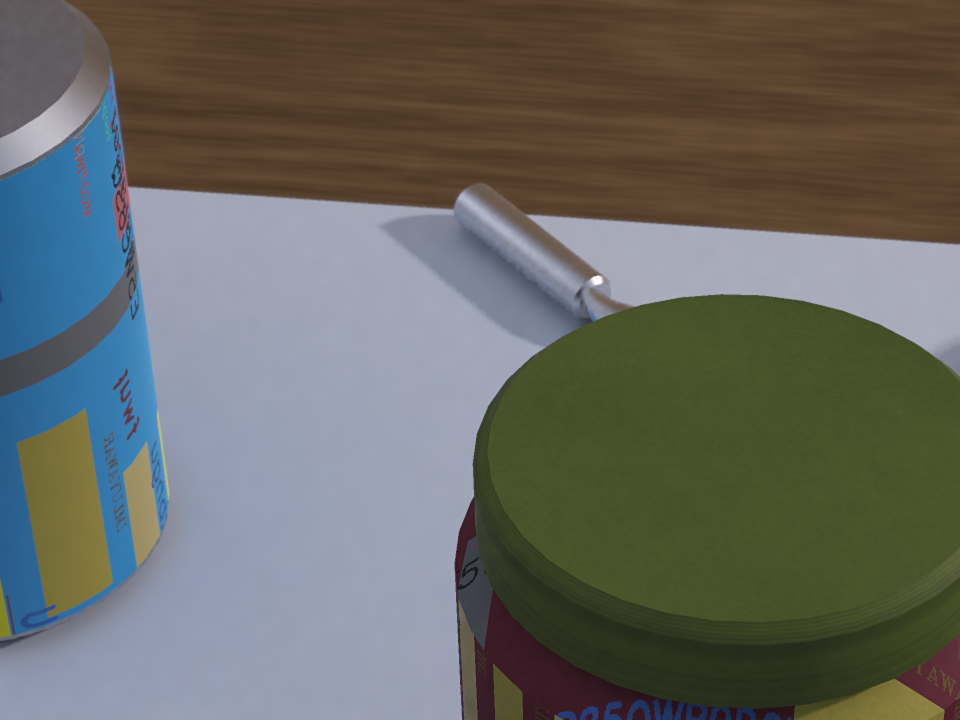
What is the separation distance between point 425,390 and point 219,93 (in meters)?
0.327

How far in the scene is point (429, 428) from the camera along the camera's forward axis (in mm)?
559

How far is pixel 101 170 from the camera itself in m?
0.471

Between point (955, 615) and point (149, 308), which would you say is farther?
point (149, 308)

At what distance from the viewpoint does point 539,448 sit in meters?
0.355

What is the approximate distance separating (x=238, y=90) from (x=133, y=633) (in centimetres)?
38.4

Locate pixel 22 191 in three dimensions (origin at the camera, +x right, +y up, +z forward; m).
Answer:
(-0.077, 0.028, 0.454)

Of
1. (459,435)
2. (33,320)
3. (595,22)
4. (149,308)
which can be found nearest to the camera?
(33,320)

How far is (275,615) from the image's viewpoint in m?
0.517

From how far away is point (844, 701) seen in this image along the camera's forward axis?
1.112ft

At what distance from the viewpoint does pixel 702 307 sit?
378 millimetres

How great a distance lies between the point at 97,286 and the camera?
18.87 inches

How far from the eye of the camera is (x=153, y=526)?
1.719 ft

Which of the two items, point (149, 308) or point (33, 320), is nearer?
point (33, 320)

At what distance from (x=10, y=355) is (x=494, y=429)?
0.140 meters

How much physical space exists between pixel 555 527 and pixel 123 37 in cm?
55.2

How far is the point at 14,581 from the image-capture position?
19.68 inches

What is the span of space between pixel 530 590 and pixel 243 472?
21.6 centimetres

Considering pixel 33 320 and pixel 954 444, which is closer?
pixel 954 444

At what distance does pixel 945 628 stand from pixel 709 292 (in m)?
0.258

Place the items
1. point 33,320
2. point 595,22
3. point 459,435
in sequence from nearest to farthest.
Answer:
point 33,320 → point 459,435 → point 595,22

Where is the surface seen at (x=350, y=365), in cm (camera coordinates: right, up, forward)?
(-2.8, -0.1, 57.7)

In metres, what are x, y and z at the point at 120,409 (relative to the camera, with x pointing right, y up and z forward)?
(-0.067, -0.009, 0.498)
